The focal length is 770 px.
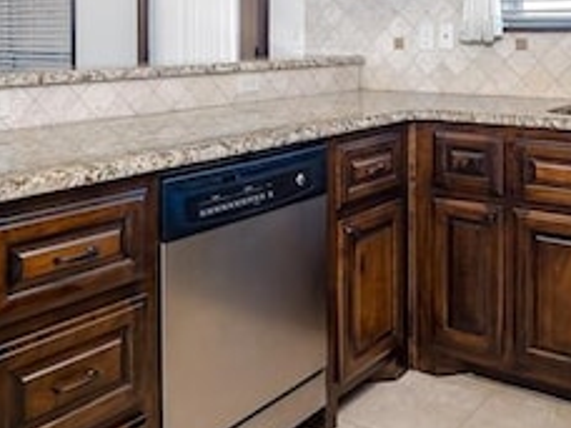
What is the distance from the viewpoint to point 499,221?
2498 mm

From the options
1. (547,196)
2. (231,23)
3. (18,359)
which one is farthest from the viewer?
(231,23)

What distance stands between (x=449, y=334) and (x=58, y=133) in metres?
1.47

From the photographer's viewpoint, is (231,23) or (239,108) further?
(231,23)

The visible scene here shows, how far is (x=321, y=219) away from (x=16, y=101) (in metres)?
0.90

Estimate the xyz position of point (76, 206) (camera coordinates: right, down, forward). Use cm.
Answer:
(-41, -2, 156)

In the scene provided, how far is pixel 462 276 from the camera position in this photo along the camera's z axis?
8.68ft

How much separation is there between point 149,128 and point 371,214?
2.61ft

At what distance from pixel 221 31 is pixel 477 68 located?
1479mm

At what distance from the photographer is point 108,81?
2312 mm

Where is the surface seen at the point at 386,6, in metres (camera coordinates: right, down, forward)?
(0.45, -0.92, 3.31)

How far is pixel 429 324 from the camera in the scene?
276 cm

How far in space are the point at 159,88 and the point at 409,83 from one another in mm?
1276

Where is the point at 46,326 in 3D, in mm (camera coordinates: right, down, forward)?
(-452, 205, 1557)

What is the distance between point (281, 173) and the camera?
2.09 metres

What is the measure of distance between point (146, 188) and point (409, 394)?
1383 millimetres

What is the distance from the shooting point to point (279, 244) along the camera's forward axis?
211 cm

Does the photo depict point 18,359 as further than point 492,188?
No

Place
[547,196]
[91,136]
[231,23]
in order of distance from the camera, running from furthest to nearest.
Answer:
[231,23], [547,196], [91,136]

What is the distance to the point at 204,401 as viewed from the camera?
197cm

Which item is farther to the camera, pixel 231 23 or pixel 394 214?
pixel 231 23

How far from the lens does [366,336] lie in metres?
2.60

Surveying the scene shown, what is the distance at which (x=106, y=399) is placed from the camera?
5.54 feet
